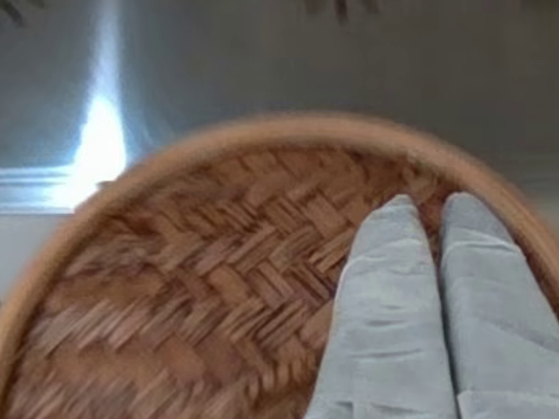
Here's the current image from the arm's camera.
The camera sees point (315, 54) at a depth of 62.9 cm.
Point (80, 284) appears at a camera distance of 44.7 cm.
From point (150, 260) to point (251, 312) it is 6.1 cm.
